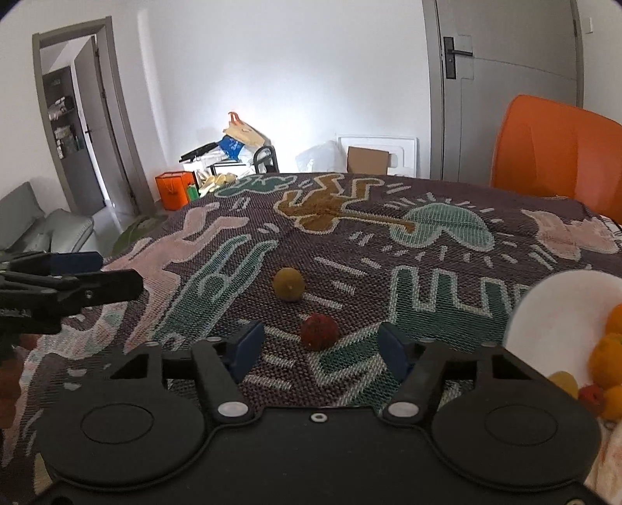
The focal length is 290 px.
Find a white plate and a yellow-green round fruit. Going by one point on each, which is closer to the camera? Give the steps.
White plate: pixel (556, 326), depth ≈ 14.6 cm
Yellow-green round fruit: pixel (288, 282), depth ≈ 22.7 cm
Comparison: 14.6 < 22.7
Closer: white plate
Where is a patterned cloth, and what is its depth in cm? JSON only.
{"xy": [441, 260], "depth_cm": 25.5}
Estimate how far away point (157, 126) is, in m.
2.14
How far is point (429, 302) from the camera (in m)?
0.21
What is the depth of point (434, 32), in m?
1.05
